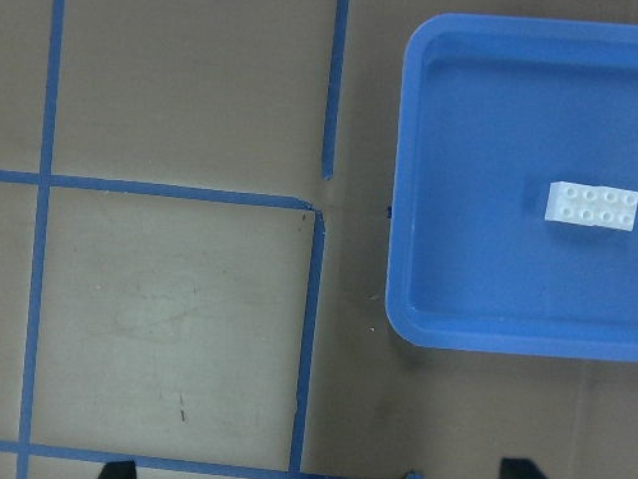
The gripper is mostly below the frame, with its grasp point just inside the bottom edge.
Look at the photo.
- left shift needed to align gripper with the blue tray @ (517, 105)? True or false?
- False.
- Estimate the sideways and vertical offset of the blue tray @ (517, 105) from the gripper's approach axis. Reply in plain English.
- The in-plane displacement from the gripper axis to the blue tray @ (517, 105) amounts to 190 mm to the right and 145 mm up.
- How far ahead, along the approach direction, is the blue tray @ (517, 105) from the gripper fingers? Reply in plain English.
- Ignoring sideways offset, the blue tray @ (517, 105) is ahead of the fingertips along the tool axis by 348 mm.
